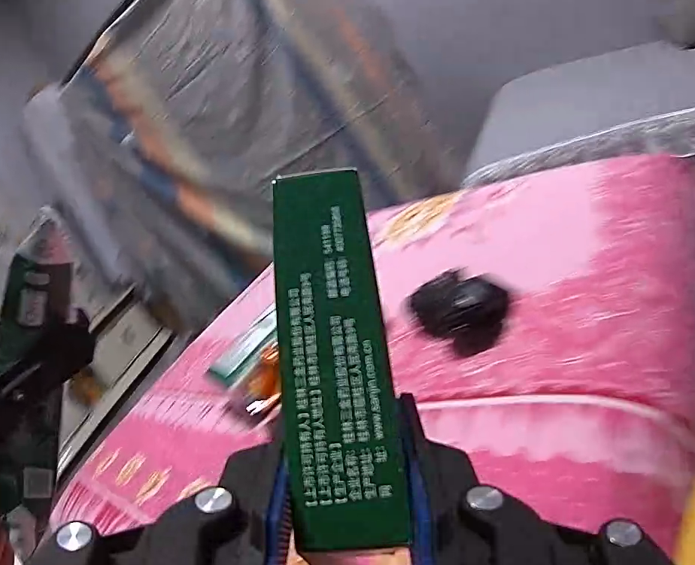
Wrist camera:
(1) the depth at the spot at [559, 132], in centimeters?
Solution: Approximately 103.3 centimeters.
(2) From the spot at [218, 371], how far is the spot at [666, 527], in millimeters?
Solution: Approximately 460 millimeters.
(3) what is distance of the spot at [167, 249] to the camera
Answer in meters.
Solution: 2.343 meters from the camera.
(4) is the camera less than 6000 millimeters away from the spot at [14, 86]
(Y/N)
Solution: Y
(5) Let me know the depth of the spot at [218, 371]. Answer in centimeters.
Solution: Roughly 50.7 centimeters.
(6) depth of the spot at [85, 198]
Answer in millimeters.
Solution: The camera is 2413 millimeters from the spot at [85, 198].
